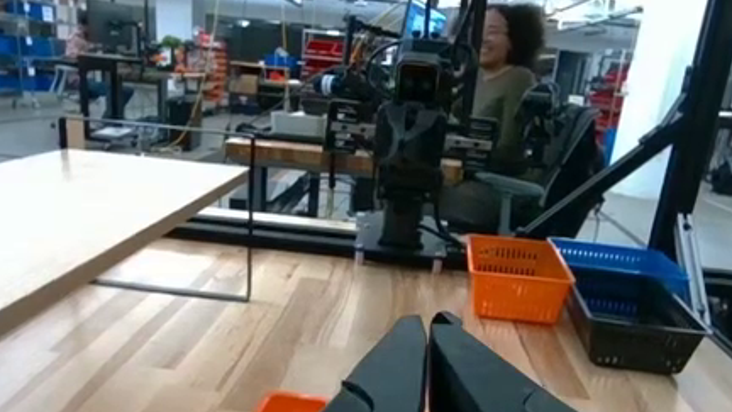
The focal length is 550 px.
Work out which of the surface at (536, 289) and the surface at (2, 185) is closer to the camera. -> surface at (2, 185)
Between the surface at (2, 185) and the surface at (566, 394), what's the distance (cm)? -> 49.1
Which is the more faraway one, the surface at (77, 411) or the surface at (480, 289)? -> surface at (480, 289)
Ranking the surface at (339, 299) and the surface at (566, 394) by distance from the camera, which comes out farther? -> surface at (339, 299)
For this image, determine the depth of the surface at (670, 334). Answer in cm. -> 49.9
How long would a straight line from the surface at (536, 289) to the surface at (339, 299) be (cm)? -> 22.3
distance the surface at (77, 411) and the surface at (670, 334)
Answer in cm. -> 51.1
